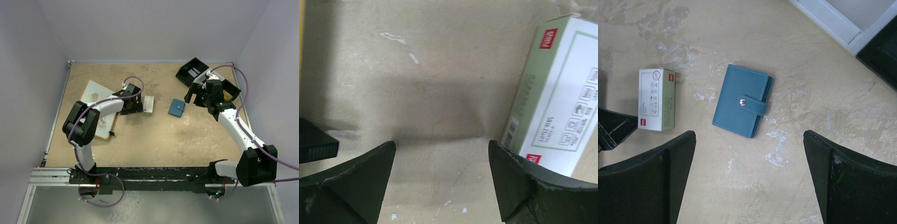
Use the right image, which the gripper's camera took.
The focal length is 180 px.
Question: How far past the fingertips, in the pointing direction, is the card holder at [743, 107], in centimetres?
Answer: 11 cm

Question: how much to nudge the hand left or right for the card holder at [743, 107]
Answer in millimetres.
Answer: left: 10 mm

